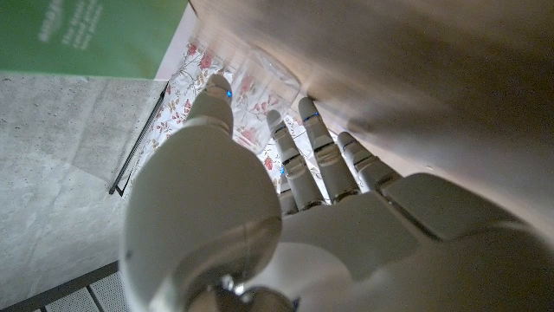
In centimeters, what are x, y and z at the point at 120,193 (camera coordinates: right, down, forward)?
(-82.2, 16.3, 104.1)

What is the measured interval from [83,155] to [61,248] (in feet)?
1.863

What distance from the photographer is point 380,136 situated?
0.131 m

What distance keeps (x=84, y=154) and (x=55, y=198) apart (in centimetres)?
22.9

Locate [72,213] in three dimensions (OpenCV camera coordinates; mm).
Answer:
(-1022, 247, 981)

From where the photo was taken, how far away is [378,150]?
0.601 ft

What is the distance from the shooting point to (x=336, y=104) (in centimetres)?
13.2

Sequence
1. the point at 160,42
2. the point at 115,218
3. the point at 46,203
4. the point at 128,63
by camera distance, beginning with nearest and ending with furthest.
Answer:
the point at 128,63, the point at 160,42, the point at 46,203, the point at 115,218

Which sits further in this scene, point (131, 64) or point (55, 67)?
point (131, 64)

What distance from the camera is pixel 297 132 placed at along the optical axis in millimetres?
664

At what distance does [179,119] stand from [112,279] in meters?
1.242

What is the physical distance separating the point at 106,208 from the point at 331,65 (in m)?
1.460

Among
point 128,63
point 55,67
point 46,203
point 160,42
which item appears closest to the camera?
point 55,67

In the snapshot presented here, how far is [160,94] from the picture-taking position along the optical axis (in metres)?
0.935

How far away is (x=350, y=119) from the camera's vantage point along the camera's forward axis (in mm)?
146

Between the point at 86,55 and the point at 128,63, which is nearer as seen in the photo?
the point at 86,55

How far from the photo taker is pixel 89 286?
1.244 meters

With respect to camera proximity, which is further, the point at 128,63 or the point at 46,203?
the point at 46,203

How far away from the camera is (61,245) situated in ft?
3.386

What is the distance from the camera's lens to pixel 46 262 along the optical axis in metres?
1.028

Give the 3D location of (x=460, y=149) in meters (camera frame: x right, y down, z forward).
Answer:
(0.069, -0.004, 0.071)

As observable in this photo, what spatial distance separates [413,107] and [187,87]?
926 millimetres
